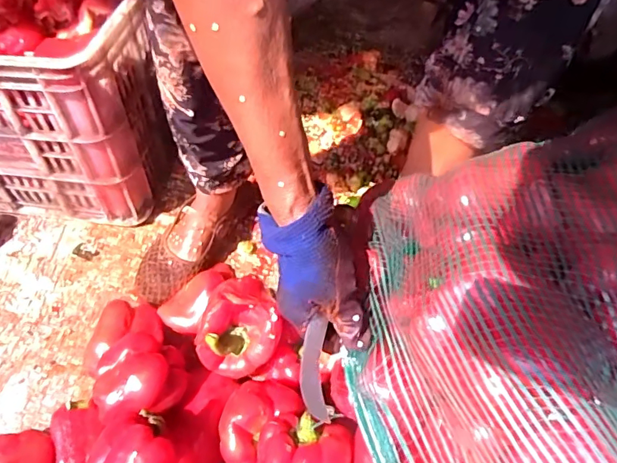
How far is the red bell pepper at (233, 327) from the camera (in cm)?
52.7
